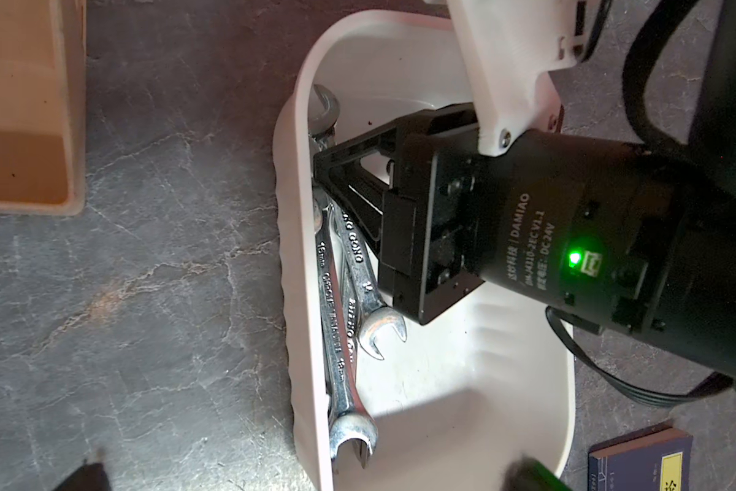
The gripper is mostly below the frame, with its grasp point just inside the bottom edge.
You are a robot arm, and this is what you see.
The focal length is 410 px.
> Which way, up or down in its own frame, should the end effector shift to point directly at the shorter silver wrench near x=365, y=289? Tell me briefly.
Shift down.
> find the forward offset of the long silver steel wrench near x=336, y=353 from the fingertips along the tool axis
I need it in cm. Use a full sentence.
The remaining forward travel before the fingers are even with the long silver steel wrench near x=336, y=353 is 12.7 centimeters.
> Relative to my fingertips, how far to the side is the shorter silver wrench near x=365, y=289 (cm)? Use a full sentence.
To be in line with the shorter silver wrench near x=365, y=289, the fingertips should slide 3.5 centimeters right.
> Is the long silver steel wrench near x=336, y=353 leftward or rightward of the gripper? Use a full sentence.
The long silver steel wrench near x=336, y=353 lies to the gripper's right.
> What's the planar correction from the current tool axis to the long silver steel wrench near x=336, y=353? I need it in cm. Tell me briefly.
Move 1.7 centimeters right and 7.3 centimeters down.
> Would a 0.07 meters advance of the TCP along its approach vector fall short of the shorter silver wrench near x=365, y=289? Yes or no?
Yes.
